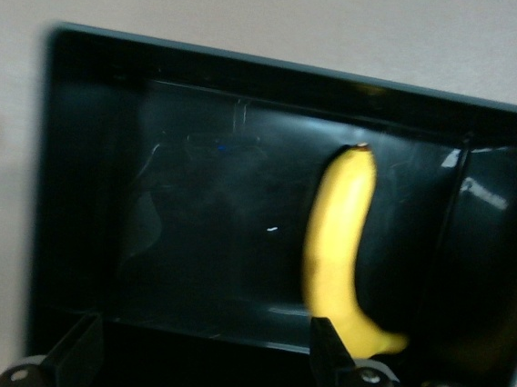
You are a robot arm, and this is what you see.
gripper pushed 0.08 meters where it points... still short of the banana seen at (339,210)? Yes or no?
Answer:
yes
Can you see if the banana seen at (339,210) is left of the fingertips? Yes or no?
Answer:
no
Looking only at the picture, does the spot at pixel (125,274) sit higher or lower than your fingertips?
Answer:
higher
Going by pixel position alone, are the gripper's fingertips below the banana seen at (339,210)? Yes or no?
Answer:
yes
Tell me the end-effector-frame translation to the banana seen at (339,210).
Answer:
0.094 meters right; 0.047 meters up; 0.107 meters forward
